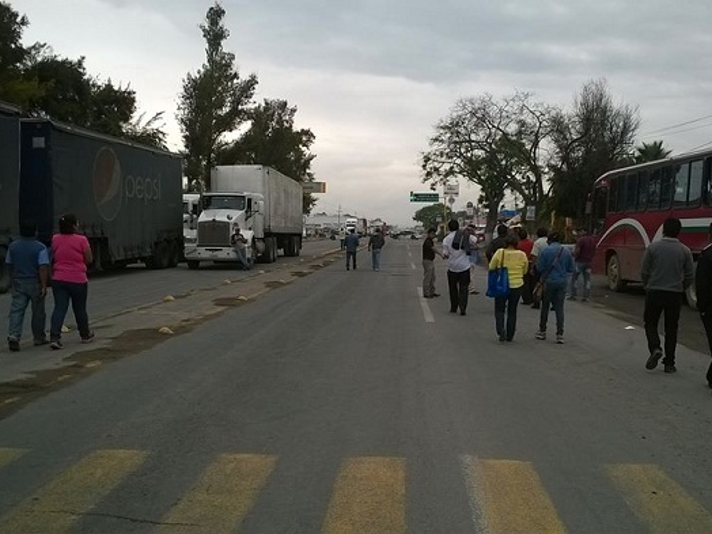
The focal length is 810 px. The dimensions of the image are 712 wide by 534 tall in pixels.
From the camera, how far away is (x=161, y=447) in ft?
21.0

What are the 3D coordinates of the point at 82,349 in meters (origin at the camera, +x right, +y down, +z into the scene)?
(-3.75, 1.14, 11.30)

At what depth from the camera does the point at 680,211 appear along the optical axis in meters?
19.3

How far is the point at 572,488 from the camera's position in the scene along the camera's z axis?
17.7 ft

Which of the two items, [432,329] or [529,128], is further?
[529,128]

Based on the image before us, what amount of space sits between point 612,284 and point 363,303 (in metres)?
9.27

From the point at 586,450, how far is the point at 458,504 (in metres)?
1.71

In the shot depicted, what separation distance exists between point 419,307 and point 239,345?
646cm

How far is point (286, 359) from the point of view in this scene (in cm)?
1061

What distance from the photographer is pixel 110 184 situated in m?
26.1

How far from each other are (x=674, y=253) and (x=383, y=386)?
389cm

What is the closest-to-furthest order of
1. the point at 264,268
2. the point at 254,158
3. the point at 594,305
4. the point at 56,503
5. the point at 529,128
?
the point at 56,503 < the point at 594,305 < the point at 264,268 < the point at 529,128 < the point at 254,158

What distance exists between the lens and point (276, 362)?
1040 centimetres

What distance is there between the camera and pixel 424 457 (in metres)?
6.12

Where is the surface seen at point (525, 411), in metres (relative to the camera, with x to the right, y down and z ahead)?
(1.61, 1.37, 7.67)

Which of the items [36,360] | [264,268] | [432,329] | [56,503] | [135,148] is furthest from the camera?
[264,268]

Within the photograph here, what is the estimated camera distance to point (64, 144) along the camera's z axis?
23.0m

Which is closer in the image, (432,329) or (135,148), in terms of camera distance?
(432,329)

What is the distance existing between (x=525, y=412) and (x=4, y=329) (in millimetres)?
9613

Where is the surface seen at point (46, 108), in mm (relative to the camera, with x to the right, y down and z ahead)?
(-18340, -9444, 49002)

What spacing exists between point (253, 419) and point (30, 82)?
129ft

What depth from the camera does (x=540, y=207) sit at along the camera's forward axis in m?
54.4
